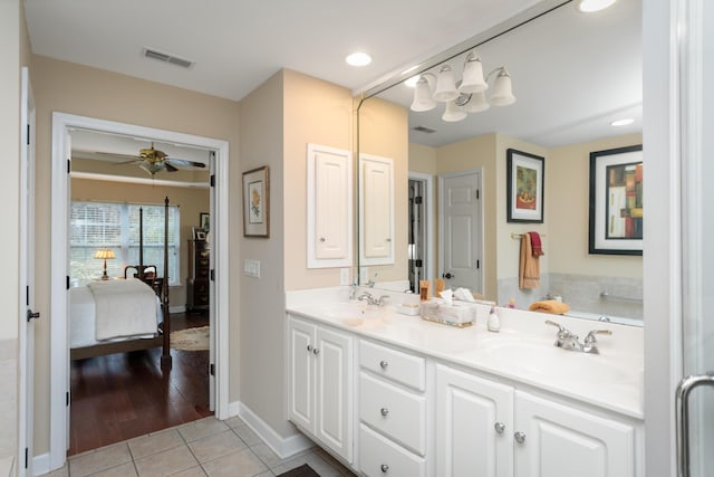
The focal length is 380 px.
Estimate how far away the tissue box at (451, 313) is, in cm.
202.3
